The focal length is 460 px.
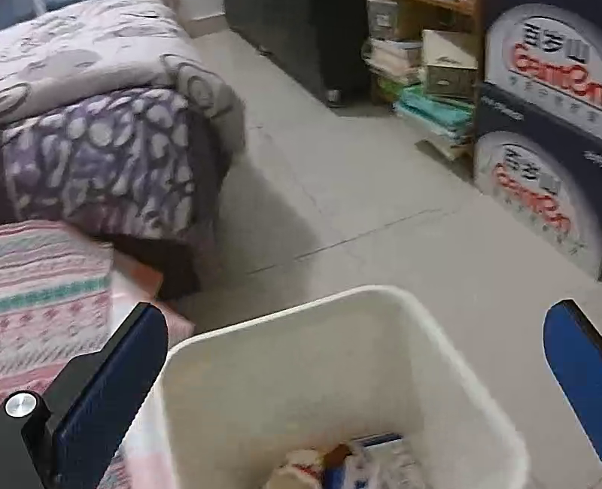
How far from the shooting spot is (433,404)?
1.248 ft

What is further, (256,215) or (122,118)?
(256,215)

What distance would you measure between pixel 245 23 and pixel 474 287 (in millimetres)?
1678

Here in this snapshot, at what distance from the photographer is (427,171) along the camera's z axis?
3.329 feet

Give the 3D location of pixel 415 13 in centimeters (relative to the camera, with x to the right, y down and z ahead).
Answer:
(27.7, -57.0, 102.3)

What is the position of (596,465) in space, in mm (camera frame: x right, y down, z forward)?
(352, 295, 449)

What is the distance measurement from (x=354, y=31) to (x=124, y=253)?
34.72 inches

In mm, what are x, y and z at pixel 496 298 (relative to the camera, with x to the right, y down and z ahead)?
(310, 93, 699)

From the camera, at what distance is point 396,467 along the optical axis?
1.507 ft

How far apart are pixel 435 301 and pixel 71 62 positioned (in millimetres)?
702

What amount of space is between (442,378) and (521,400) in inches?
11.63

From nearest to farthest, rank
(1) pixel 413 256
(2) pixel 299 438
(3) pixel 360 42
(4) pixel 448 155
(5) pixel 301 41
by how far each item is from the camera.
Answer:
1. (2) pixel 299 438
2. (1) pixel 413 256
3. (4) pixel 448 155
4. (3) pixel 360 42
5. (5) pixel 301 41

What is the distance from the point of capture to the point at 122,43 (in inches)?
27.95

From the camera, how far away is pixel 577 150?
63.0cm

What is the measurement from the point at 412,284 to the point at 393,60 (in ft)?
2.126

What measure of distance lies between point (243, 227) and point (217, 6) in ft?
6.255

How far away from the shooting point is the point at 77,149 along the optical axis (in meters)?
0.572

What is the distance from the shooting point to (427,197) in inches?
37.03

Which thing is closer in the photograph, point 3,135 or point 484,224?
point 3,135

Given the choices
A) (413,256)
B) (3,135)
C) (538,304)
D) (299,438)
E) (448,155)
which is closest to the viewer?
(299,438)

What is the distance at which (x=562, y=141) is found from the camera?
652 mm

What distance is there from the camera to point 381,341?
410 millimetres

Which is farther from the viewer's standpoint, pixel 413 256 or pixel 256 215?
pixel 256 215
